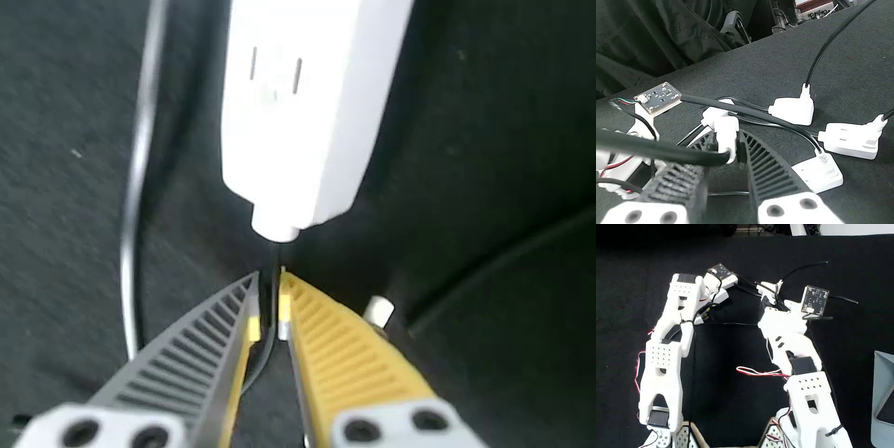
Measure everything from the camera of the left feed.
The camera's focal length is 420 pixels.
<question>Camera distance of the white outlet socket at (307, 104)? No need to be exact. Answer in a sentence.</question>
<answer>The estimated depth of the white outlet socket at (307, 104) from the camera is 8 cm.</answer>
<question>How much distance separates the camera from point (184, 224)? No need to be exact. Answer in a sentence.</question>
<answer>The range from the camera to point (184, 224) is 11 cm.</answer>
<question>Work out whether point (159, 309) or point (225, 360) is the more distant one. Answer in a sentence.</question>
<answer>Out of point (159, 309) and point (225, 360), the one further from the camera is point (159, 309).</answer>
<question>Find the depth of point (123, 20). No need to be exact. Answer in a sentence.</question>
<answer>Seen from the camera, point (123, 20) lies at a depth of 9 cm.</answer>
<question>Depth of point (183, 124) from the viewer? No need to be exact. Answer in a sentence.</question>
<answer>The distance from the camera to point (183, 124) is 10 cm.</answer>
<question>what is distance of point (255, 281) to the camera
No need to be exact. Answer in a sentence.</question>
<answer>Point (255, 281) appears at a camera distance of 11 cm.</answer>
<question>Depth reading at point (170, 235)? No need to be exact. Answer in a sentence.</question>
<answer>The image puts point (170, 235) at a depth of 11 cm.</answer>
